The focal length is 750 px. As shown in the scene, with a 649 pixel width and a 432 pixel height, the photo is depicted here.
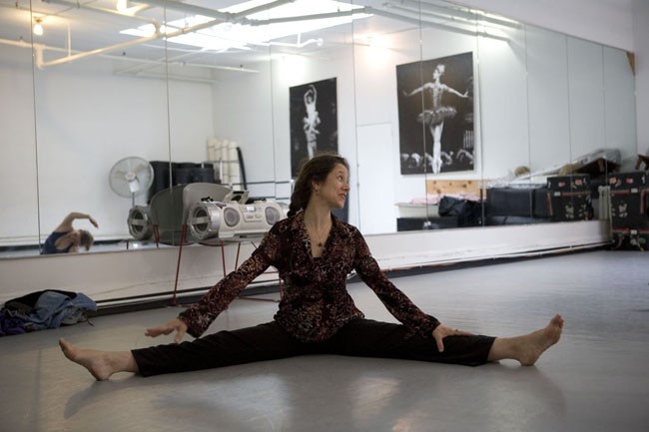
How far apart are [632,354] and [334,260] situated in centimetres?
140

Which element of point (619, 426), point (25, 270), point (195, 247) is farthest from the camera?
point (195, 247)

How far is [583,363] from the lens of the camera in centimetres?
318

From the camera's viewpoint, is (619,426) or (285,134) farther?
(285,134)

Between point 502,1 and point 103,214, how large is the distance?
621cm

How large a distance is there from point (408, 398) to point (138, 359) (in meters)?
1.19

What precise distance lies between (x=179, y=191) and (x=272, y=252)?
2774 mm

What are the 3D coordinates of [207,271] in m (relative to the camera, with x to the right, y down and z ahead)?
(-0.98, 0.47, 6.22)

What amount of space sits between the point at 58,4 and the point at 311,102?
8.34ft

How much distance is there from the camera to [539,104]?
10.4 m

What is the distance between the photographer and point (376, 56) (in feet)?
25.8

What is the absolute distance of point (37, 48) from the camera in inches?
207

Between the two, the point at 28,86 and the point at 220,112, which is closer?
the point at 28,86

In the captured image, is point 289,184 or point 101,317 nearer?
point 101,317

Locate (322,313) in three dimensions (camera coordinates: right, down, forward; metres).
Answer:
(-0.01, 0.43, 3.29)

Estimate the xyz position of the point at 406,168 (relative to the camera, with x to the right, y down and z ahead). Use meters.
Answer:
(0.89, -0.52, 8.07)

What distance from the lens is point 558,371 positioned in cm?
302

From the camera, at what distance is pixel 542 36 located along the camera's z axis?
10.5 m

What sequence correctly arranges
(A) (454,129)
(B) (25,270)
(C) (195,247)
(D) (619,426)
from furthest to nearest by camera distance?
(A) (454,129) → (C) (195,247) → (B) (25,270) → (D) (619,426)

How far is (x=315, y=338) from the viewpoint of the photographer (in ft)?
11.0

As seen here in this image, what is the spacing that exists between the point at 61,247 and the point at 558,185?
25.2ft

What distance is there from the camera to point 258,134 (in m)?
6.72

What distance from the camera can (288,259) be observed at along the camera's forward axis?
331 cm
